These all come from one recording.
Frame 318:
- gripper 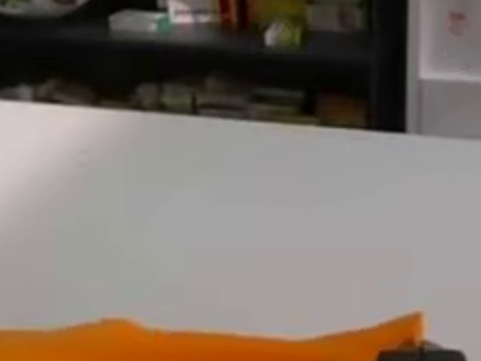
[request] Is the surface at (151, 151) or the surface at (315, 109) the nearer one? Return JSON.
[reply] {"result": "surface at (151, 151)"}
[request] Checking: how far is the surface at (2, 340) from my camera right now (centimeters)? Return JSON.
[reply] {"result_cm": 33.8}
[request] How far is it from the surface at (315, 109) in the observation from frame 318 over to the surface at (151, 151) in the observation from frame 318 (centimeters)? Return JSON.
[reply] {"result_cm": 136.1}
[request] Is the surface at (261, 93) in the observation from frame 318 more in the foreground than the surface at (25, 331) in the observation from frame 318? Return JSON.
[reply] {"result": false}
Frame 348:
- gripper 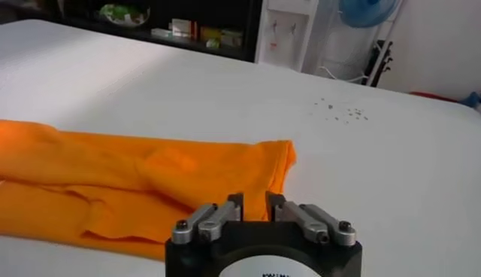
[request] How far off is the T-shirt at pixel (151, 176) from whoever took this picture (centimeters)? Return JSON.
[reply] {"result_cm": 27.9}
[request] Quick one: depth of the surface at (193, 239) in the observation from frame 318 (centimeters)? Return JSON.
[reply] {"result_cm": 38.8}
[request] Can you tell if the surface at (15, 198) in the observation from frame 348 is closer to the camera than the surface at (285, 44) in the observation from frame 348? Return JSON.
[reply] {"result": true}
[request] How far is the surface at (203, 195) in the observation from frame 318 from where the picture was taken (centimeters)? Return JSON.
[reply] {"result_cm": 42.8}
